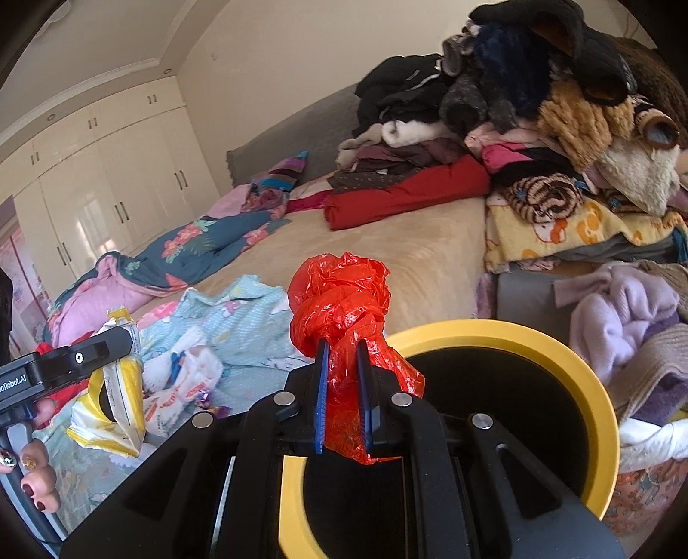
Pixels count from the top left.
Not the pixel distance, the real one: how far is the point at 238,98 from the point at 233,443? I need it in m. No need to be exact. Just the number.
2.71

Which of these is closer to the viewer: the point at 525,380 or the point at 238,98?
point at 525,380

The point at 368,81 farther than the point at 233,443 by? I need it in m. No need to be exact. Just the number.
0.80

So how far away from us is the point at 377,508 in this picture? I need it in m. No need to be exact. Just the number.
0.16

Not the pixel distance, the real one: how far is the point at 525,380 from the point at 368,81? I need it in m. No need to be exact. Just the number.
1.15

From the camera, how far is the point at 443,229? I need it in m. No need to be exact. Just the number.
0.56

